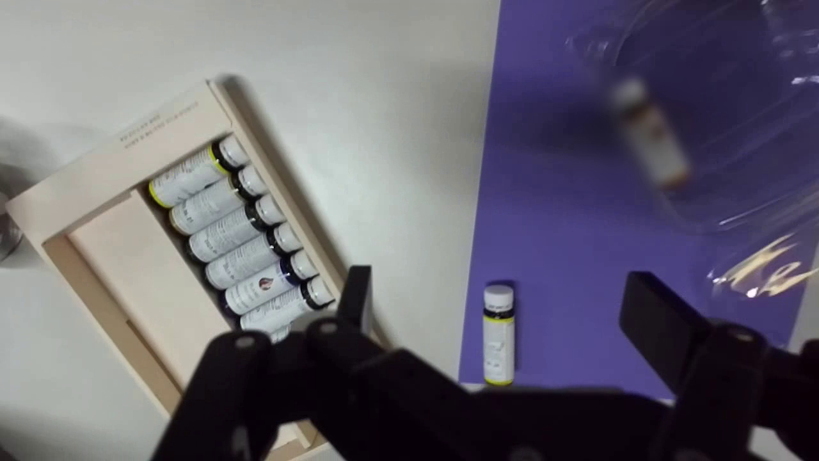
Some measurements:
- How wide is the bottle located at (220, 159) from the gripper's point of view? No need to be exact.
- The bottle located at (220, 159): about 2 cm.
